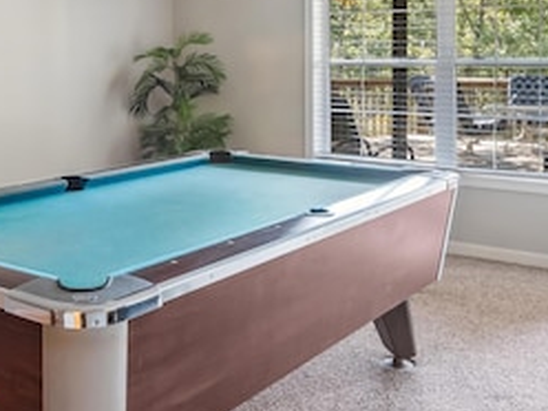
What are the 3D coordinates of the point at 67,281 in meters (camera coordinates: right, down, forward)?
(-0.46, 0.17, 1.77)

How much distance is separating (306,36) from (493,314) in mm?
2557

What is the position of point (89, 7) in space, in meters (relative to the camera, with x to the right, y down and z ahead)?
(-1.31, -1.41, 5.60)

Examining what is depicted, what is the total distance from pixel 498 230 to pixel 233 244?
12.2 feet

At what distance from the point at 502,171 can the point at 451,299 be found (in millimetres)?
1268

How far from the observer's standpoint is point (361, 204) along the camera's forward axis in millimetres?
2808

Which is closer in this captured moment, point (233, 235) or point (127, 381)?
point (127, 381)

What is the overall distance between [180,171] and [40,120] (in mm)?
1942

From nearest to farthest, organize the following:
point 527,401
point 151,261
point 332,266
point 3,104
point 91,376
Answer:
point 91,376 < point 151,261 < point 332,266 < point 527,401 < point 3,104

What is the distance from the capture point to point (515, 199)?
549 cm

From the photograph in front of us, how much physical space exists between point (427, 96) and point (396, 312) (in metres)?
2.55

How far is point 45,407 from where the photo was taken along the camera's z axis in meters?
1.71

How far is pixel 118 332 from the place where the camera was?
5.56ft

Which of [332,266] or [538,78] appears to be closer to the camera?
[332,266]

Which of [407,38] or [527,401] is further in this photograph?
[407,38]

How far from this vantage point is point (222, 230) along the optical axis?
249 cm

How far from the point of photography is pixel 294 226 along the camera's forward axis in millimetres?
2442

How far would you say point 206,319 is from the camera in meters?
2.01

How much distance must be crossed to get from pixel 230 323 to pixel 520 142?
385 cm

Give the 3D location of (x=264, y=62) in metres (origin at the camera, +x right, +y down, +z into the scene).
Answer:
(-0.09, -1.08, 6.18)

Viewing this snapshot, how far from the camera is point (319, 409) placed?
3.19 metres

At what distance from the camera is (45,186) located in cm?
306

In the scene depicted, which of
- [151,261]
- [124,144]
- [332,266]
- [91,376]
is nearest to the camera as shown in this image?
[91,376]
